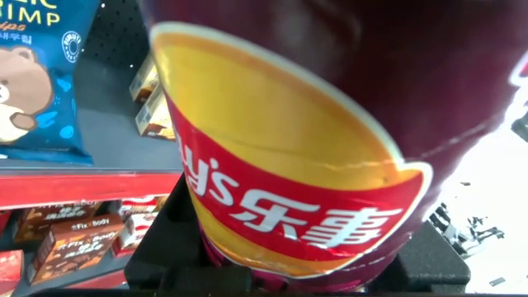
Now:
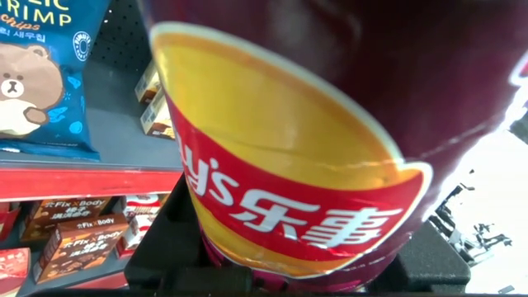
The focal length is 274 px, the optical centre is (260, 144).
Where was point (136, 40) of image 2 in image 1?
[130, 36]
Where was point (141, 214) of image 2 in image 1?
[137, 212]
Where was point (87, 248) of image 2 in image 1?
[82, 249]
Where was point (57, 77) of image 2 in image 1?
[45, 81]
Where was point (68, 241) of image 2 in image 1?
[62, 243]
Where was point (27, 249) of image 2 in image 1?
[20, 251]
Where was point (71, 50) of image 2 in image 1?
[60, 52]
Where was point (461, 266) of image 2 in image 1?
on the gripper
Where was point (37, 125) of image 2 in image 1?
[25, 131]
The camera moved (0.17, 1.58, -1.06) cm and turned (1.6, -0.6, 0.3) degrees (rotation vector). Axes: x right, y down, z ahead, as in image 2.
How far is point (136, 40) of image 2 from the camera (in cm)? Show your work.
Match in image 1: (130, 36)
Lens distortion: small
With the camera's turn undone = (130, 36) rotated by (-1.6, 0.6, -0.3) degrees = (134, 46)
Parallax in y = 46 − 40 = 6 px, too small to triangulate
Estimated depth ≈ 52.2 cm
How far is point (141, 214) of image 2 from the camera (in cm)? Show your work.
Match in image 1: (137, 212)
Lens distortion: small
With the camera's turn undone = (137, 212) rotated by (-1.6, 0.6, -0.3) degrees = (140, 220)
Parallax in y = 220 − 214 = 6 px, too small to triangulate
Estimated depth ≈ 63.4 cm
